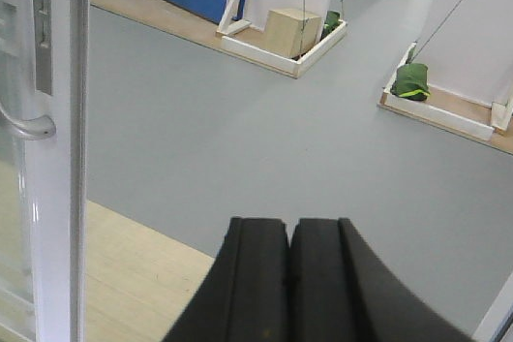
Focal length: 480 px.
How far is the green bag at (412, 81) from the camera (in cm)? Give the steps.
True size ~ 18.3 cm
Edge pixels: (395, 81), (426, 81)
Apparent size = 426 - 395 = 31 px
Depth = focal length * true size / apparent size = 480 * 18.3 / 31 = 283.4 cm
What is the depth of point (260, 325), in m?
0.076
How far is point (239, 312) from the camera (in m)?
0.079
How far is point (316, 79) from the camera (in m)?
2.963
